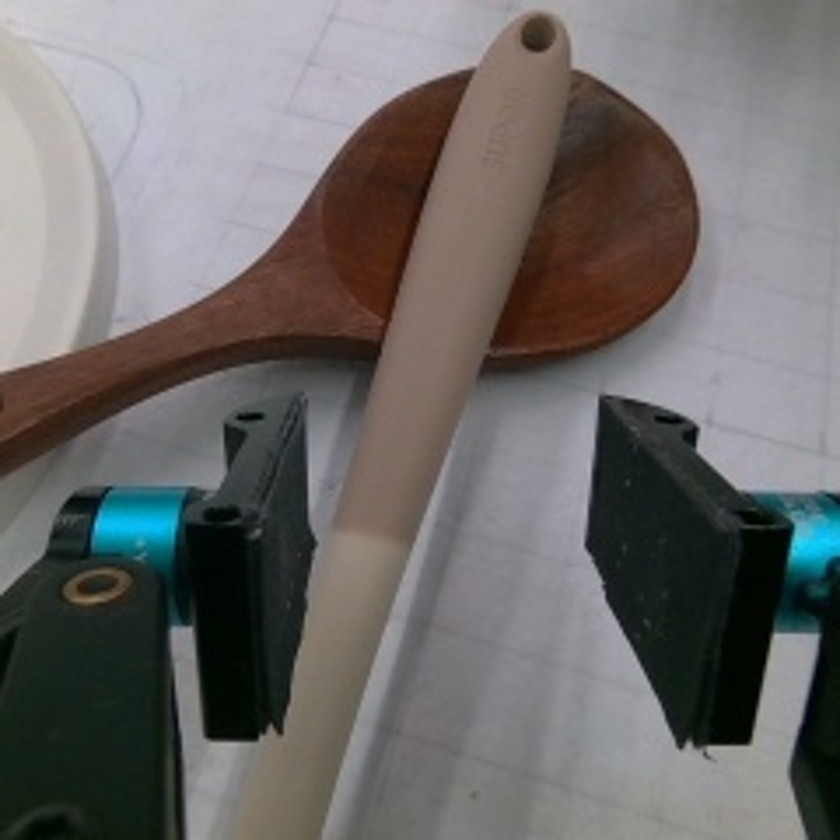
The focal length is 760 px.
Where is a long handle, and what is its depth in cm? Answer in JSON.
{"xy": [484, 201], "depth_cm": 14.7}
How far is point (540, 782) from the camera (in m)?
0.133
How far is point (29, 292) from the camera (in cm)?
16.3
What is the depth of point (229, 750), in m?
0.125
